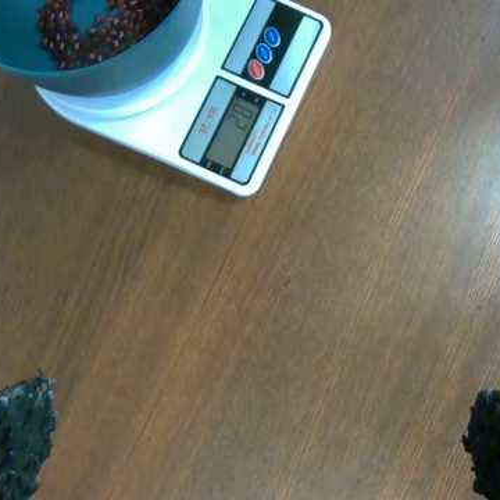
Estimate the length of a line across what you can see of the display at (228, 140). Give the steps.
Physical size ≈ 5.1 cm
Edges: (218, 163), (248, 101)
Size in the image = √((248 − 218)² + (163 − 101)²) = 69 px
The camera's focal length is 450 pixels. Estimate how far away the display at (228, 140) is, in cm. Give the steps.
Distance from the camera = focal length × physical size / size in the image = 450 × 5.1 / 69 = 33.3 cm
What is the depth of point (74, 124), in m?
0.36
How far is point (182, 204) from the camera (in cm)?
34.3
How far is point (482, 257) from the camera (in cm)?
32.1
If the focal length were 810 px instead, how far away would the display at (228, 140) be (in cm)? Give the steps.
Distance from the camera = focal length × physical size / size in the image = 810 × 5.1 / 69 = 59.9 cm
